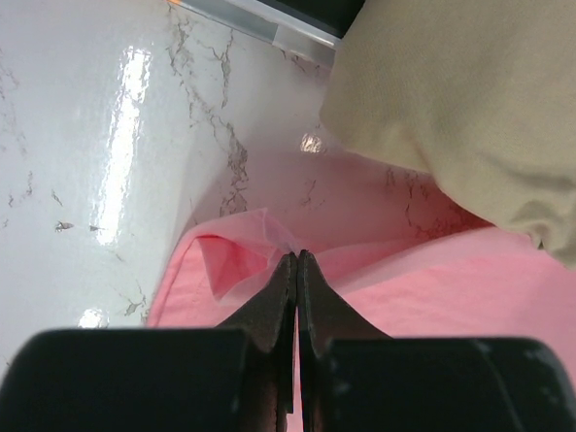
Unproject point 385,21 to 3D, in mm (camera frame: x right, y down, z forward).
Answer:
(37, -74, 143)

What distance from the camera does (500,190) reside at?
0.177 m

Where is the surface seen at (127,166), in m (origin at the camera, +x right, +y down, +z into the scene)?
(-0.085, -0.026, 0.203)

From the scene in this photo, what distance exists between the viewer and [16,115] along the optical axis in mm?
182

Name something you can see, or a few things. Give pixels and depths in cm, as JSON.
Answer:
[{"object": "t-shirt", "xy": [452, 289], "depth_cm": 29.0}]

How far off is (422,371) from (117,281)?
0.234 meters

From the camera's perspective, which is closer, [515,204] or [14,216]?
[515,204]

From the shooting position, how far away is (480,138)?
0.160 meters

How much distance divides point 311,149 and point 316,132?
0.010 metres

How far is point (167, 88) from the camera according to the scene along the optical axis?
19.0 centimetres

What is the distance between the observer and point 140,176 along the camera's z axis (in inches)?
8.15

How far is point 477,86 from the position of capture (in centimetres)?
15.1

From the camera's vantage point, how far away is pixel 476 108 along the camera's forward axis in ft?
0.506

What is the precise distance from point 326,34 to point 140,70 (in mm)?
91

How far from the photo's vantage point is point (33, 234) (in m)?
0.210

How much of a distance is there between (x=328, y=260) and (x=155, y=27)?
164 millimetres

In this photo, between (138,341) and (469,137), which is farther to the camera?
(469,137)

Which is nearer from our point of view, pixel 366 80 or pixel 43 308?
pixel 366 80
